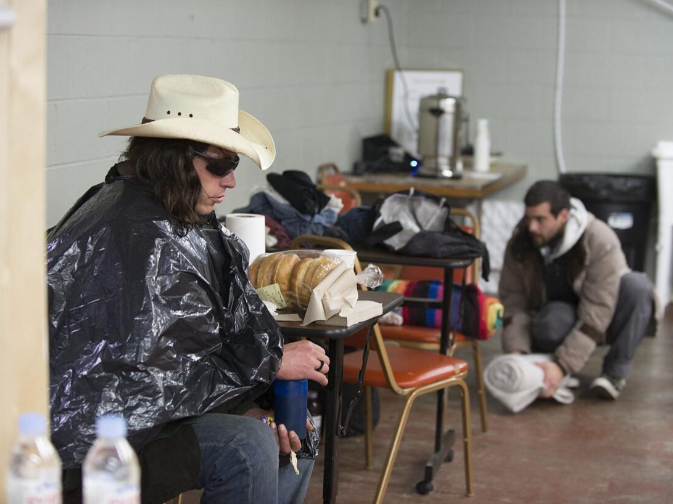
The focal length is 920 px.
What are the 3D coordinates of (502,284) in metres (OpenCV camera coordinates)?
(0.75, 0.15, 4.12)

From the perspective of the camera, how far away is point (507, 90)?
6.08 m

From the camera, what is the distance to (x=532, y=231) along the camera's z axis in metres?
3.95

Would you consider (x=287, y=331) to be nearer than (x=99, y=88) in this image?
Yes

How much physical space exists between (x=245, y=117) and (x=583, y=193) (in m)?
3.74

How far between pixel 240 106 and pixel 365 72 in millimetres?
1893

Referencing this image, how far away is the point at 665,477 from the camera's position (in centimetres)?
319

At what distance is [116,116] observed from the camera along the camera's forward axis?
10.1 feet

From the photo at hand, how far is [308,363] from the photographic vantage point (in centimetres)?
208

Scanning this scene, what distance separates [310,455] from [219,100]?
2.78ft

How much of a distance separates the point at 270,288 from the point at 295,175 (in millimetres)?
1191

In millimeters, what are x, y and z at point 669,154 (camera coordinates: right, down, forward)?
(1997, -583, 5487)

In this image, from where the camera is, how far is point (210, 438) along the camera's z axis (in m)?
1.85

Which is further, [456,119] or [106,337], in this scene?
[456,119]

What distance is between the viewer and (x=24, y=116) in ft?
3.38

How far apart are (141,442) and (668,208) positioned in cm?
452

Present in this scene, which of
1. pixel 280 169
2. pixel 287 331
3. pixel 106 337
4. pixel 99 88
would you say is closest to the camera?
pixel 106 337

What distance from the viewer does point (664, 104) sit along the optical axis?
5826 millimetres

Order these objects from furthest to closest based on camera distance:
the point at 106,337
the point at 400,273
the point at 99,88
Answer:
the point at 400,273 → the point at 99,88 → the point at 106,337

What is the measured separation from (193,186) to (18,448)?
102 cm

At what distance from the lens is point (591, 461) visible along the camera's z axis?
335 centimetres

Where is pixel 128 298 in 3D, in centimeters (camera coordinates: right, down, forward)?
(-40, 9, 177)

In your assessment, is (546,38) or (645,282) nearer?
(645,282)
